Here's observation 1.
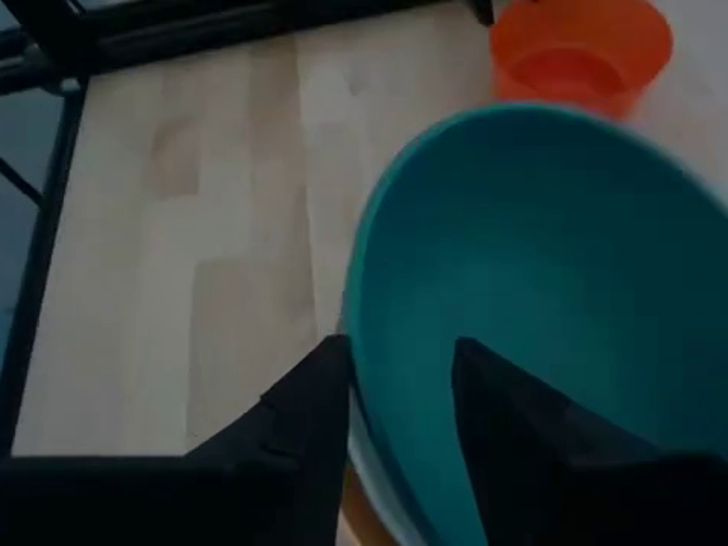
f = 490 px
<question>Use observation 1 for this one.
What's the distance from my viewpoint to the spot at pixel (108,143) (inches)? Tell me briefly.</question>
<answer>16.6 inches from the camera.</answer>
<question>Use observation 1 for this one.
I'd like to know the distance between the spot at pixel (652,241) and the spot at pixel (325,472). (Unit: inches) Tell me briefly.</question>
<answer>Estimated: 6.1 inches.</answer>
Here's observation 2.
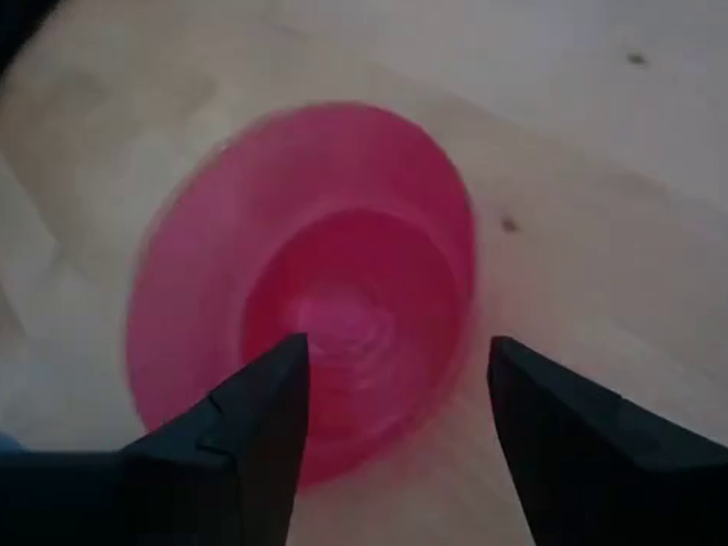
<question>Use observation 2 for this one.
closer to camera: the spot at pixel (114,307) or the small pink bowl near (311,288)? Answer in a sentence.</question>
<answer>The nearer one is the small pink bowl near (311,288).</answer>
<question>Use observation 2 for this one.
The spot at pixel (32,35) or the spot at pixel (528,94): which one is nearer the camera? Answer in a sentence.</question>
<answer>The spot at pixel (528,94) is closest.</answer>
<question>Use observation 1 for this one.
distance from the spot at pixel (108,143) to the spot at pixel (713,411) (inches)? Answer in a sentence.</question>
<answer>That's roughly 17.8 inches.</answer>
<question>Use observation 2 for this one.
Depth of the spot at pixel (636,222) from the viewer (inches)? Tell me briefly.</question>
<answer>6.0 inches or so.</answer>
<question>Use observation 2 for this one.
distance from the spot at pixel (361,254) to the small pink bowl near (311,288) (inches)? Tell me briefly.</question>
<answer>Around 0.9 inches.</answer>
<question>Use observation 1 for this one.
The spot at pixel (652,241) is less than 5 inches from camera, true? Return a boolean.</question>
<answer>false</answer>
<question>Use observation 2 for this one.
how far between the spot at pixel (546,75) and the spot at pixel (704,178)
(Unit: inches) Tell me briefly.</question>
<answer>Estimated: 2.6 inches.</answer>
